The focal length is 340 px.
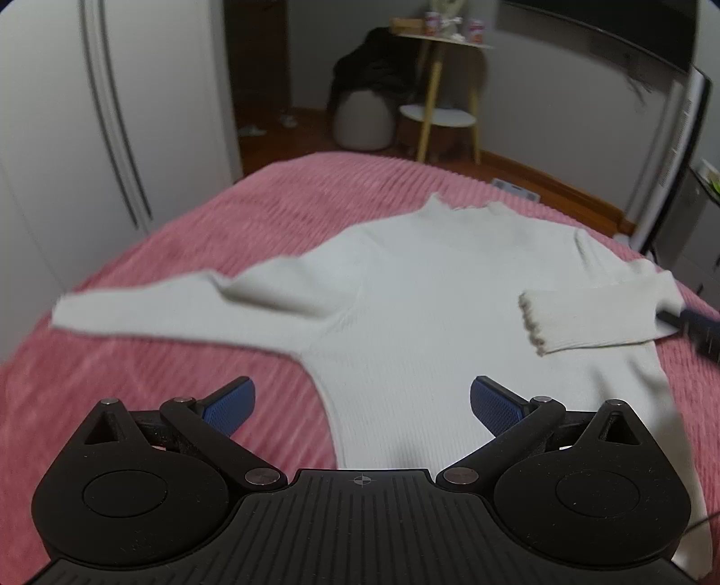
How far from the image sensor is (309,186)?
51.3 cm

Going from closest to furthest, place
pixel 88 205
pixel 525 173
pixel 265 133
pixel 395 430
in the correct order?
pixel 395 430, pixel 88 205, pixel 525 173, pixel 265 133

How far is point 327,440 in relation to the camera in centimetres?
26.6

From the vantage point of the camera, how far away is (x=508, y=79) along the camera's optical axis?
4.376 ft

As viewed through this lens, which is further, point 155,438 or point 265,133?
point 265,133

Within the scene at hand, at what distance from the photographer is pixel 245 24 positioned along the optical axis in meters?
1.86

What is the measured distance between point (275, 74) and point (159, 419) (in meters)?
2.72

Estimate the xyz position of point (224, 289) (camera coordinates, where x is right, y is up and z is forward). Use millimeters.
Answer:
(-147, 11, 343)

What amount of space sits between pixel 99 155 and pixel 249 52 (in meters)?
1.99

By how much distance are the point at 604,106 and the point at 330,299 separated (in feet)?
5.67

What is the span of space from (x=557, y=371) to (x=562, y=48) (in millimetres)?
1675

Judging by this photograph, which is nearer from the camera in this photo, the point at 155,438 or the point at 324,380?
the point at 155,438

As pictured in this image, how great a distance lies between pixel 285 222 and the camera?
17.92 inches

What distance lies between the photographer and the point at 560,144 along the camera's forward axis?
4.590 feet

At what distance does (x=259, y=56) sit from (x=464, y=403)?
2.79 m

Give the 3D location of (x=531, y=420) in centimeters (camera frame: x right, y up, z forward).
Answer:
(4.9, -3.5, 8.3)

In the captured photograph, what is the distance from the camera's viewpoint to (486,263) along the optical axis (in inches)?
15.45

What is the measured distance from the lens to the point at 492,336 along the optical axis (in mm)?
319

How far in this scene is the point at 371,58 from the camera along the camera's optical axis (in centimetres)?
139.6

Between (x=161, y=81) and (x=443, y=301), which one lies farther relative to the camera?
(x=161, y=81)

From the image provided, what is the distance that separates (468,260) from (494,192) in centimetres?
20.9

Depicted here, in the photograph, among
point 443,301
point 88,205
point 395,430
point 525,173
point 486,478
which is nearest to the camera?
point 486,478

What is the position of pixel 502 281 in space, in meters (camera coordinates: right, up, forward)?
(0.168, 0.022, 0.372)
